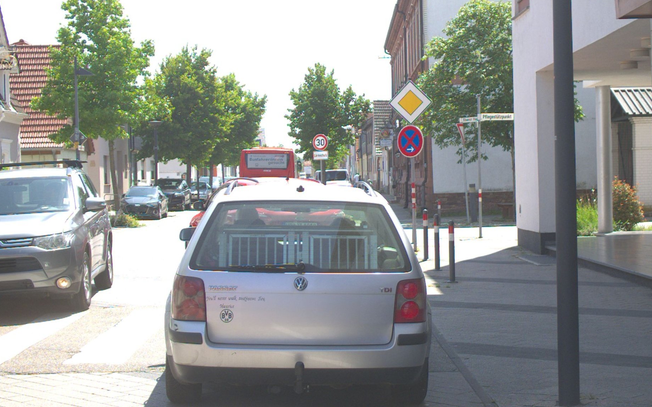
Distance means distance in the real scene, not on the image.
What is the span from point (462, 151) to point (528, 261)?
24.7 metres

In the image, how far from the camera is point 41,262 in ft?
43.7

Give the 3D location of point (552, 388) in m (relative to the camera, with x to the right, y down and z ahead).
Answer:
(1.57, 1.27, 8.40)

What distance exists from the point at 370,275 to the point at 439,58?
37.9 metres

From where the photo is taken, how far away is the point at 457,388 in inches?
348

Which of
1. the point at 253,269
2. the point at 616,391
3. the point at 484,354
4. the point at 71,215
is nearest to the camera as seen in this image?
the point at 253,269

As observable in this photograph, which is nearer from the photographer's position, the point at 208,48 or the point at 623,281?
the point at 623,281

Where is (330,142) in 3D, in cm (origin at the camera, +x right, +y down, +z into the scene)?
(17, -221, 4455)

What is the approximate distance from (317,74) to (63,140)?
1190 centimetres

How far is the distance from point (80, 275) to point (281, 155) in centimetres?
4135

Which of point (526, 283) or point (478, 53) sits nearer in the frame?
point (526, 283)

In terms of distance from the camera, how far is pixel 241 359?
23.1ft

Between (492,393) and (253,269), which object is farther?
(492,393)

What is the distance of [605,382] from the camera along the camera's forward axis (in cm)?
862

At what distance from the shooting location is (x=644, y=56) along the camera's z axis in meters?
17.7

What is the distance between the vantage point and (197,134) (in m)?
66.9

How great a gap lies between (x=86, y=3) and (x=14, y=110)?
7.42m

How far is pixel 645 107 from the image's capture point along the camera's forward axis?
38.0m

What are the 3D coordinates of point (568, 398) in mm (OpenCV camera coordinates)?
(1613, 1291, 8116)

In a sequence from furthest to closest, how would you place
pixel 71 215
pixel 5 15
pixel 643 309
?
1. pixel 5 15
2. pixel 71 215
3. pixel 643 309

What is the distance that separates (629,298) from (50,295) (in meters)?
6.59

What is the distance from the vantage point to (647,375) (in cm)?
880

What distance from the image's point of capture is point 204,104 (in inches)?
2664
